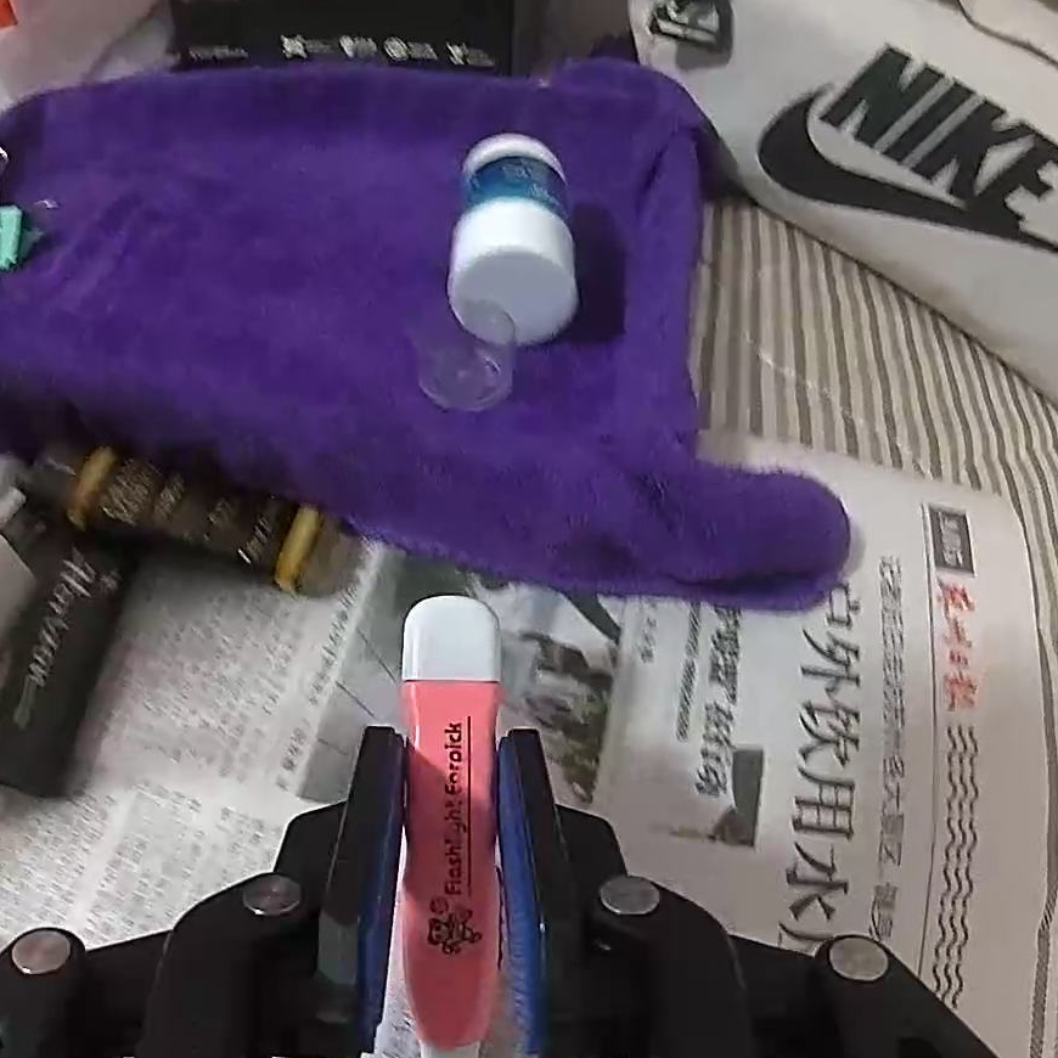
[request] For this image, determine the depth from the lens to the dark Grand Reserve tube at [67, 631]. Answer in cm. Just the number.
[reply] 15.8
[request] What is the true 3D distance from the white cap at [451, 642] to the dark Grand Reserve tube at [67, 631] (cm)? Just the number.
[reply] 9.5
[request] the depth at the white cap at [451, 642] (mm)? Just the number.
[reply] 128
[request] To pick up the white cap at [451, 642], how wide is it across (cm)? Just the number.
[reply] 1.7
